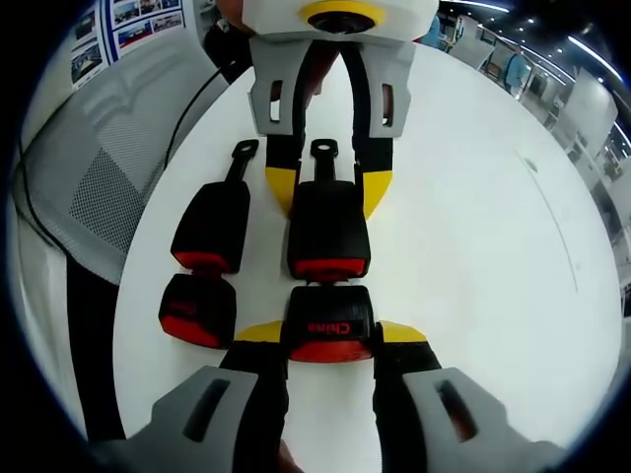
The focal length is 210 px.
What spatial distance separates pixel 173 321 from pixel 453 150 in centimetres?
33.5

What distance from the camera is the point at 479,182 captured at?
196 mm

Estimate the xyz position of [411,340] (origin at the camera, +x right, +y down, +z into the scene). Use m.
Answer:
(0.042, 0.048, 0.081)

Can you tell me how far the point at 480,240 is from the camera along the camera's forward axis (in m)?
0.163

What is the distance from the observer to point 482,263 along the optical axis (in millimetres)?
151

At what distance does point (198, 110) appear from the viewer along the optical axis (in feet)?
0.913

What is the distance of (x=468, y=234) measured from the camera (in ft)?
0.548

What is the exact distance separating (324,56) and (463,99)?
414 mm

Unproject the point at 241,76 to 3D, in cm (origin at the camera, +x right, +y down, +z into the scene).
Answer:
(-19.5, -38.9, 37.0)

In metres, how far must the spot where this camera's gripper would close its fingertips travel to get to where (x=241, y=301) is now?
0.063

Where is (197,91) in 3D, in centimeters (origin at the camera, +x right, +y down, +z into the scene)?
(-22.7, -26.8, 26.4)

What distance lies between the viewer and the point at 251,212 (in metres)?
0.173

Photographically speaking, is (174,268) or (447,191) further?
(447,191)

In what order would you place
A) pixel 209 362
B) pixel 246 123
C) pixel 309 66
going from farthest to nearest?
pixel 246 123, pixel 209 362, pixel 309 66

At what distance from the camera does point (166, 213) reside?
0.568 feet

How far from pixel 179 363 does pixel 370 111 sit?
0.212 meters

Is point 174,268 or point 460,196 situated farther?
point 460,196

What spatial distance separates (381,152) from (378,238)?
0.228 ft

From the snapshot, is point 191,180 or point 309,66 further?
point 191,180

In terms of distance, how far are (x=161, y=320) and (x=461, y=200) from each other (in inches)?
11.14

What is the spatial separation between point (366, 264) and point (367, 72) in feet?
0.368

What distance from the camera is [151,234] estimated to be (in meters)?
0.160

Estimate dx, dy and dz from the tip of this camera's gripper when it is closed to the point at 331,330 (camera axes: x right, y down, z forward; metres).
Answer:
(0.002, -0.011, -0.022)

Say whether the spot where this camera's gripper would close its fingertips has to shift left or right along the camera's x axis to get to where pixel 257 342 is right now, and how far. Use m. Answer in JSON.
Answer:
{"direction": "left", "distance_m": 0.032}

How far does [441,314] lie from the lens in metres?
0.130

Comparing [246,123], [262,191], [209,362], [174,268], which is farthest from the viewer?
[246,123]

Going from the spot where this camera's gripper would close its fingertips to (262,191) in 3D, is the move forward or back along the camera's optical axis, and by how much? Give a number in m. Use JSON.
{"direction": "forward", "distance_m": 0.058}
